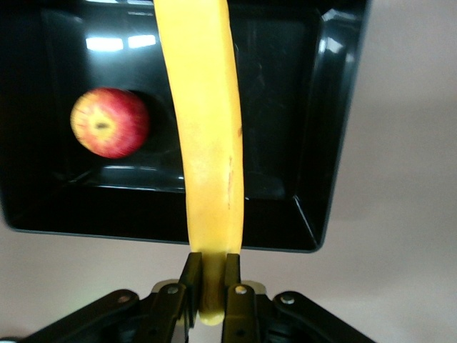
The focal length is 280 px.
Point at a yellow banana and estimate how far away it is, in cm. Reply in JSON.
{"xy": [194, 28], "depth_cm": 11.8}
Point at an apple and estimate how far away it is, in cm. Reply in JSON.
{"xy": [110, 117], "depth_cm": 26.8}
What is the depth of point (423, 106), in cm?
31.8
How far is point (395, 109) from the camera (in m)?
0.320
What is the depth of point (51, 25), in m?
0.304
